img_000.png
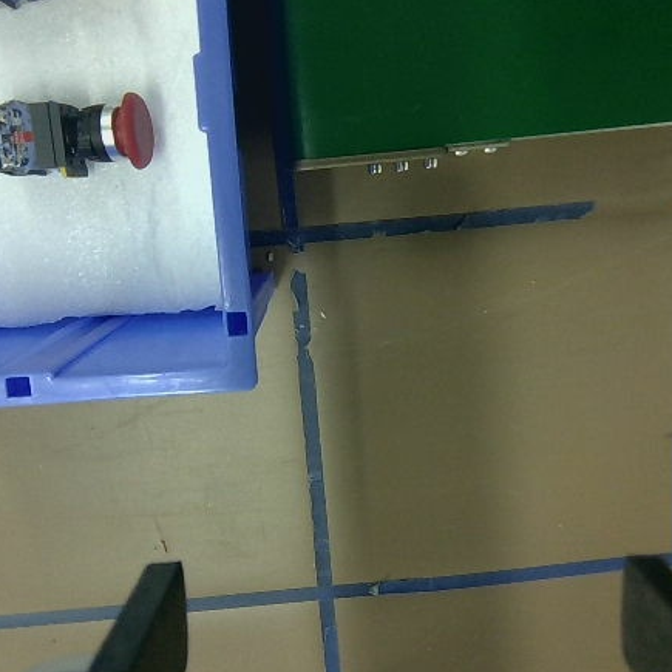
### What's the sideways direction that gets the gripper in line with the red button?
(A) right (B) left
B

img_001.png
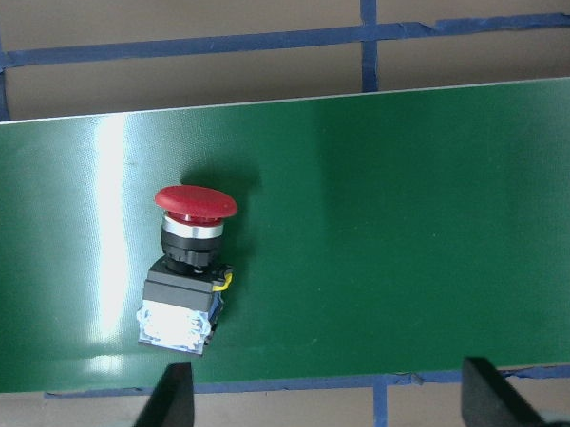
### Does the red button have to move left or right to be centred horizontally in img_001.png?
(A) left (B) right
B

